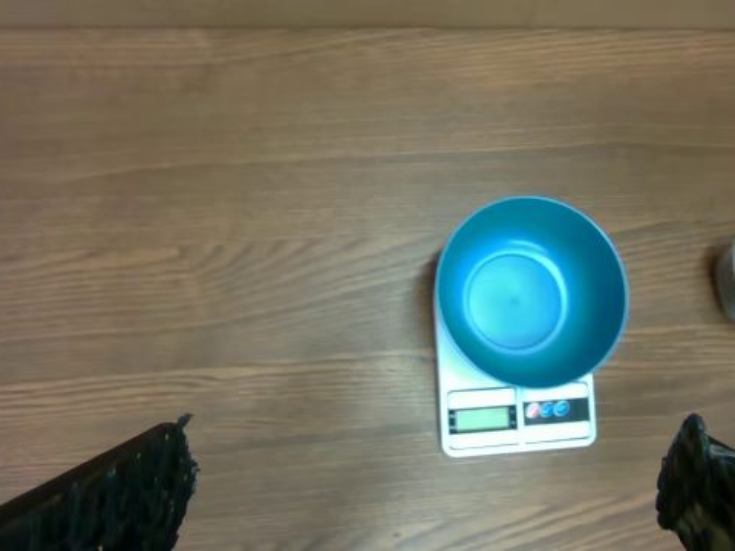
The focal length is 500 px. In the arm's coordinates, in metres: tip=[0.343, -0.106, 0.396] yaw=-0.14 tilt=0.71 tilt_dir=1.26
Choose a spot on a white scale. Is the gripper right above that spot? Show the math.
White scale: at (501, 418)
Spot straight below the gripper: (372, 408)
Offset right in the image ≈ 0.123 m
Offset up in the image ≈ -0.008 m
Image right, in the arm's axes = (cos(yaw), sin(yaw)) = (cos(-0.14), sin(-0.14)) = (0.990, -0.140)
Image up, in the arm's axes = (-sin(yaw), cos(yaw)) = (0.140, 0.990)
Move = offset right * image right + offset up * image up = 0.123 * (0.990, -0.140) + (-0.008) * (0.140, 0.990) = (0.121, -0.025) m
Goal = tip + move = (0.343, -0.106) + (0.121, -0.025) = (0.464, -0.131) m
Distance to move = sqrt(0.121^2 + (-0.025)^2) = 0.124 m
Lined up (within 0.02 m)? 0.124 >= 0.02, so no
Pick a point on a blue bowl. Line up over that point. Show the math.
Blue bowl: at (532, 285)
Spot straight below the gripper: (372, 408)
Offset right in the image ≈ 0.149 m
Offset up in the image ≈ 0.119 m
Image right, in the arm's axes = (cos(yaw), sin(yaw)) = (cos(-0.14), sin(-0.14)) = (0.990, -0.140)
Image up, in the arm's axes = (-sin(yaw), cos(yaw)) = (0.140, 0.990)
Move = offset right * image right + offset up * image up = 0.149 * (0.990, -0.140) + 0.119 * (0.140, 0.990) = (0.164, 0.097) m
Goal = tip + move = (0.343, -0.106) + (0.164, 0.097) = (0.507, -0.009) m
Distance to move = sqrt(0.164^2 + 0.097^2) = 0.191 m
Lined up already (within 0.02 m)? 0.191 >= 0.02, so no
